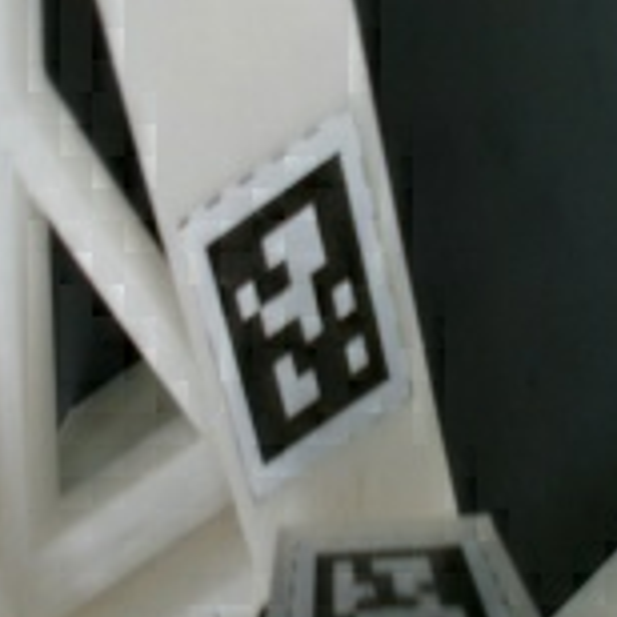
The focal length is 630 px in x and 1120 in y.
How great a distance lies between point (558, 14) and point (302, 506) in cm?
12.7

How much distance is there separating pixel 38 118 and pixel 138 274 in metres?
0.02

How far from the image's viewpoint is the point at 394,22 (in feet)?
0.59

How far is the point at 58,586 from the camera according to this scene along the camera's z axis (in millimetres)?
110

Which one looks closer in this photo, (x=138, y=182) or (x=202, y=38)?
(x=202, y=38)

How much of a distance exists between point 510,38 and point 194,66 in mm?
121

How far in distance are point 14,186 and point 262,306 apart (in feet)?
0.13

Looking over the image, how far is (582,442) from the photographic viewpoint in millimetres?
200

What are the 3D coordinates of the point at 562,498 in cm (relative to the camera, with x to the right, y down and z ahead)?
(8.4, 3.5, 20.3)

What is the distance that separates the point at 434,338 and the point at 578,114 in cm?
5.6

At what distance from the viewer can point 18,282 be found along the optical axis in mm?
104

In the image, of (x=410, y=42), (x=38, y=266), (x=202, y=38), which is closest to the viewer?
(x=202, y=38)

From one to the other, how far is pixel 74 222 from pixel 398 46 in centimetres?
10.7

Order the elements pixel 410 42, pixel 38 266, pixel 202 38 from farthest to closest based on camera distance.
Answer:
1. pixel 410 42
2. pixel 38 266
3. pixel 202 38

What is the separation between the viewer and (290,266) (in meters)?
0.09

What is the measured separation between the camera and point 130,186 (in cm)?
18.7

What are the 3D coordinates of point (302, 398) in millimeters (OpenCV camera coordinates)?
(-1, 8, 94)

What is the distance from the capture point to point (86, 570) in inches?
4.30

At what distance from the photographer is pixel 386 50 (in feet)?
0.59

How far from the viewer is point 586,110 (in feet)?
0.60

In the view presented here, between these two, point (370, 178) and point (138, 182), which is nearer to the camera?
point (370, 178)

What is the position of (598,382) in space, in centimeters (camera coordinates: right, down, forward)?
(9.3, 1.3, 19.7)

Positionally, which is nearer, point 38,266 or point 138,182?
point 38,266
